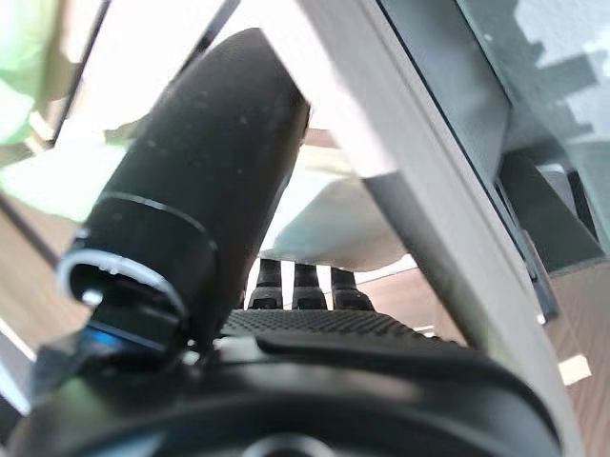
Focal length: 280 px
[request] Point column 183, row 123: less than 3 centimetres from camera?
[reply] No.
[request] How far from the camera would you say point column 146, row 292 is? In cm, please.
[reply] Somewhere near 5.0 centimetres.
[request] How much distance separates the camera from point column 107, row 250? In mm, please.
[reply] About 47 millimetres from the camera.
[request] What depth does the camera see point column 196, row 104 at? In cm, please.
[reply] The camera is 6.5 centimetres from point column 196, row 104.
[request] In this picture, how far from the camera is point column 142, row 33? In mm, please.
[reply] Its depth is about 204 millimetres.
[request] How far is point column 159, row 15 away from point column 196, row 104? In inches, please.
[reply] Best guess: 7.2 inches.
